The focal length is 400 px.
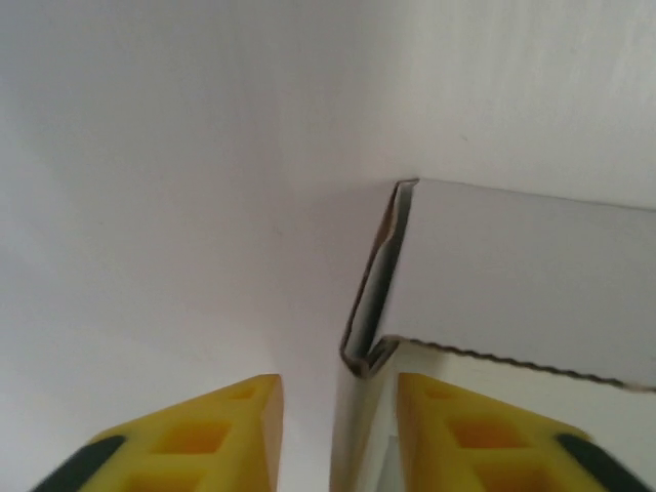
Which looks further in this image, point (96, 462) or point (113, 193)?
point (113, 193)

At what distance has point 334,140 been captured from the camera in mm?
81

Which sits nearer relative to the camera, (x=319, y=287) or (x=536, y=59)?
(x=536, y=59)

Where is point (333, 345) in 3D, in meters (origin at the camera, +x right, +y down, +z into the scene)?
(0.003, 0.030, 0.123)

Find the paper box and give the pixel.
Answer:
(513,267)

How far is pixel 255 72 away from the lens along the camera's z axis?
76mm

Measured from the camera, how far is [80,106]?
0.092m

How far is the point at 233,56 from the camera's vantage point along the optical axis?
0.075 meters

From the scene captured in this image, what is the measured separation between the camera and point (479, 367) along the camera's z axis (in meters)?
0.110

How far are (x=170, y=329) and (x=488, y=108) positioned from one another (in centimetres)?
12.2

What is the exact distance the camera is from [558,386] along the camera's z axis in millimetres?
106

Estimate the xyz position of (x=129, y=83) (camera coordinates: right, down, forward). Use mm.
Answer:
(-42, -35, 85)

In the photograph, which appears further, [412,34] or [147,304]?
[147,304]

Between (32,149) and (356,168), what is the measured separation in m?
0.086

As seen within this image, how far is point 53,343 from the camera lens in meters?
0.177

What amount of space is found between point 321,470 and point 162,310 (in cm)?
11.6

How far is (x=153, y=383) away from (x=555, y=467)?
16.3 cm

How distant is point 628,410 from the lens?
105mm
